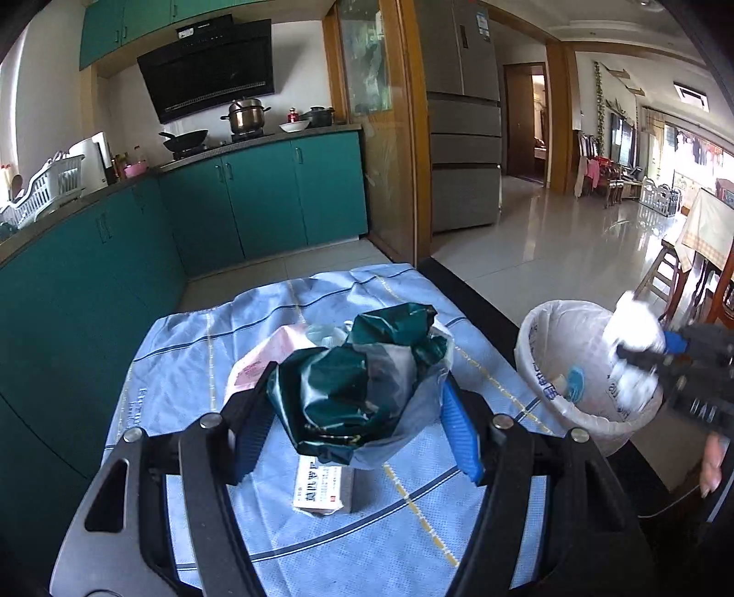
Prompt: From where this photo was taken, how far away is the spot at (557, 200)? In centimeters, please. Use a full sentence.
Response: From the lens, the spot at (557, 200) is about 280.7cm away.

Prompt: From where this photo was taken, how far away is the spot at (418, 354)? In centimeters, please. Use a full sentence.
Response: From the lens, the spot at (418, 354) is about 10.7cm away.

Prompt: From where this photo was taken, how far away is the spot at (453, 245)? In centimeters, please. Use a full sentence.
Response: From the lens, the spot at (453, 245) is about 178.3cm away.

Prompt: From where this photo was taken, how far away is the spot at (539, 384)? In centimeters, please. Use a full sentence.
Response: From the lens, the spot at (539, 384) is about 28.5cm away.

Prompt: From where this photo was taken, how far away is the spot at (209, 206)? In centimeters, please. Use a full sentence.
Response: From the lens, the spot at (209, 206) is about 148.5cm away.

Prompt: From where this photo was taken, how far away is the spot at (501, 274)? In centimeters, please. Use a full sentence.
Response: From the lens, the spot at (501, 274) is about 143.7cm away.

